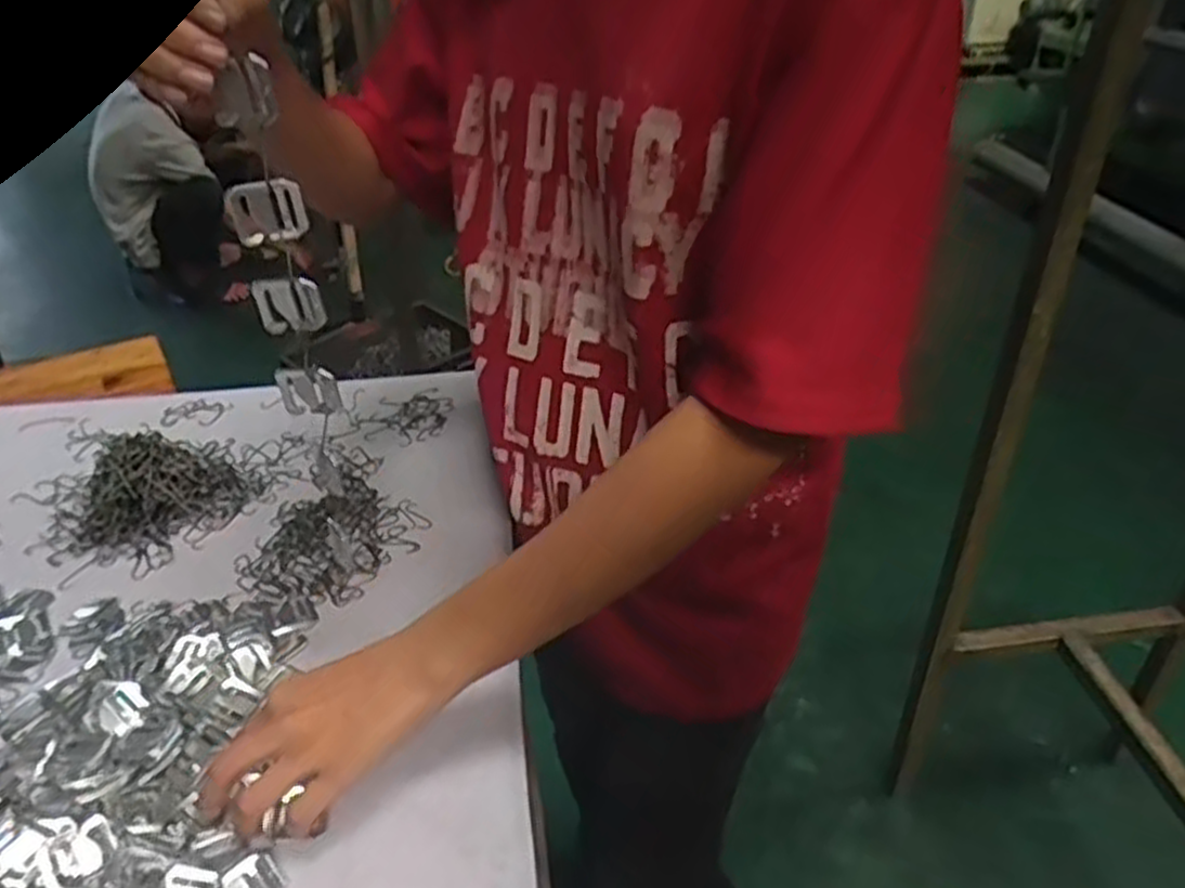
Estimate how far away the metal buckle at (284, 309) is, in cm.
45.9
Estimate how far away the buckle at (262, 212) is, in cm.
42.6
